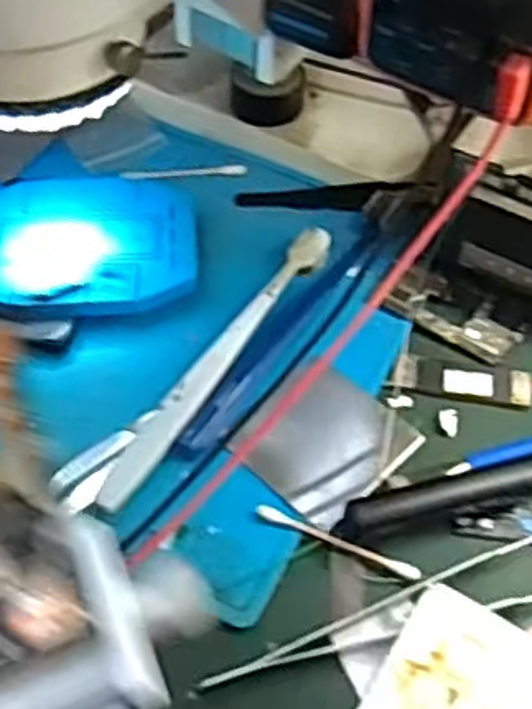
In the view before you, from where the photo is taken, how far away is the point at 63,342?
45.8 cm

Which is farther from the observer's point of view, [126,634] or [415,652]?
[415,652]

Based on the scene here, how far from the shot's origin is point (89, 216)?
490mm

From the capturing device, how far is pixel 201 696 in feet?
1.21

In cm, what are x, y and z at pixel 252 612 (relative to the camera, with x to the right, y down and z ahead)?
(-0.5, 10.1, 38.9)

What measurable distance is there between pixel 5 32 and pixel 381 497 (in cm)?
23.9

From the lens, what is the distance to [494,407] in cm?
45.3

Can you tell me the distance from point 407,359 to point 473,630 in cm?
13.2

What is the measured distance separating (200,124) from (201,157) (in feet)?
0.07

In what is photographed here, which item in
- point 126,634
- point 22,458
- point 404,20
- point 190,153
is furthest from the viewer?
point 190,153

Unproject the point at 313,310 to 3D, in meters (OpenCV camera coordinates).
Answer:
(0.024, -0.023, 0.478)

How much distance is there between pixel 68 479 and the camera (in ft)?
1.35

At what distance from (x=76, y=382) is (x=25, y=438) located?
12.7 cm

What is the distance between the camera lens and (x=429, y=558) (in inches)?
15.86

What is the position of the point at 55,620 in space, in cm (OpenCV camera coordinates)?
(-6.3, 7.8, 29.1)

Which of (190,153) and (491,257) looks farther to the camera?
(190,153)

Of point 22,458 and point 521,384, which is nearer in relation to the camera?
point 22,458

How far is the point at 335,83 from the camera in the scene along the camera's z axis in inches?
22.63

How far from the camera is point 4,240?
1.575 ft

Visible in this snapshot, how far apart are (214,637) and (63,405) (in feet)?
0.42

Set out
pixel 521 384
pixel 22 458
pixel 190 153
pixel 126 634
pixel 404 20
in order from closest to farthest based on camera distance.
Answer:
1. pixel 126 634
2. pixel 22 458
3. pixel 404 20
4. pixel 521 384
5. pixel 190 153

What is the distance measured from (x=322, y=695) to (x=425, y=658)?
41mm

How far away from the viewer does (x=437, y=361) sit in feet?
1.52
